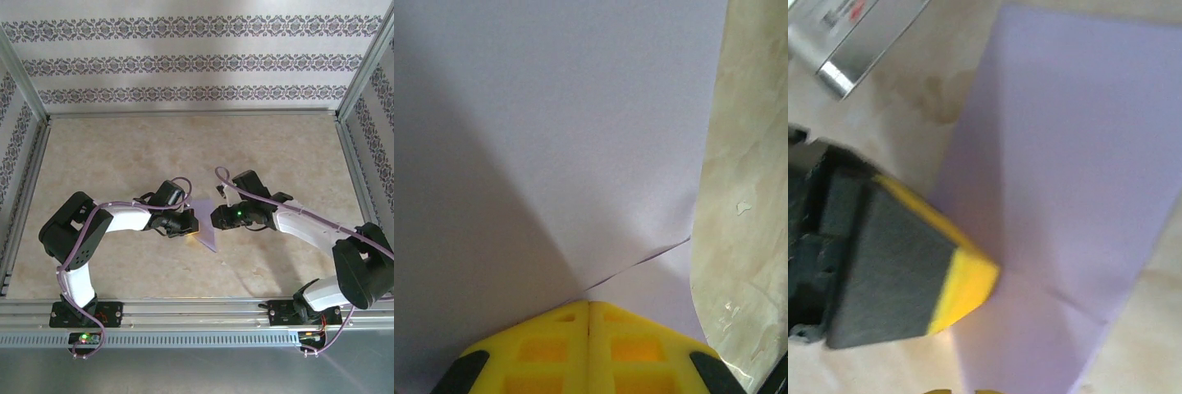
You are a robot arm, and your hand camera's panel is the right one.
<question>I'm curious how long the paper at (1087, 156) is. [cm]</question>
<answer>15.1 cm end to end.</answer>
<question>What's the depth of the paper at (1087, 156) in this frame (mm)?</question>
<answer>Depth: 156 mm.</answer>
